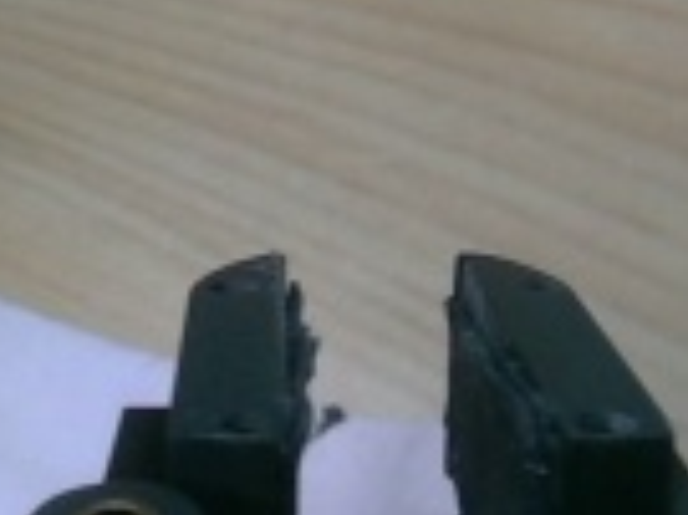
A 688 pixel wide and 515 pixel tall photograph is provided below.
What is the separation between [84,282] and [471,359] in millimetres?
104

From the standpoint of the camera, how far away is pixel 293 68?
0.200 m

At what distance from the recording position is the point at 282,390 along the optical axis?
0.083 metres

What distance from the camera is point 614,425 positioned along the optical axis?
0.251 feet

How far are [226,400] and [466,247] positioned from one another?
0.092m

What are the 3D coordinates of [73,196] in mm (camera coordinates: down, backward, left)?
(-11, -193, 48)

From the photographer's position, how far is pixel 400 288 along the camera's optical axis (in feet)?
0.545

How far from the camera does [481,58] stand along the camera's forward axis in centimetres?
19.1

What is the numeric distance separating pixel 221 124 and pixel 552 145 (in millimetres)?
58

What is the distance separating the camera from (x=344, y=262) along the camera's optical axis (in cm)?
17.1

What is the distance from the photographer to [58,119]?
0.206 meters

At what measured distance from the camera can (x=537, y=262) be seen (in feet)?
0.537

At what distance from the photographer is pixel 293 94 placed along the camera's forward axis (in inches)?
7.73

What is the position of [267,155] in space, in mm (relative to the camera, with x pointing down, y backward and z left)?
(-17, -189, 13)

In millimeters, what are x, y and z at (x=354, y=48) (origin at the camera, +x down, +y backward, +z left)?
(-37, -200, -2)

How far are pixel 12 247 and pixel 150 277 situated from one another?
0.028 metres
